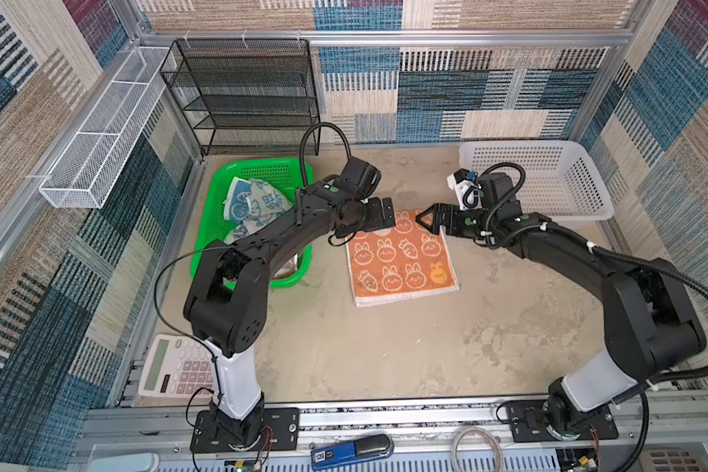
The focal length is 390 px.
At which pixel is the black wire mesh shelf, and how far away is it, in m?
(234, 96), 1.114 m
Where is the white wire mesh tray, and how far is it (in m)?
(86, 174), 0.716 m
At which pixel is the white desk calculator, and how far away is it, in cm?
(175, 366), 80.6 cm
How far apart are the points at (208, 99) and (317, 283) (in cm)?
61.0
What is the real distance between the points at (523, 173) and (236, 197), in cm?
72.3
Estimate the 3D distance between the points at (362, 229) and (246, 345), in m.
0.359
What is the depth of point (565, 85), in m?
1.109
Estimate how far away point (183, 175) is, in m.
1.191
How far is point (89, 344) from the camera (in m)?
0.785
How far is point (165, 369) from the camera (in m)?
0.803
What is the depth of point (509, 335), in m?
0.862
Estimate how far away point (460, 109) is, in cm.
117.5
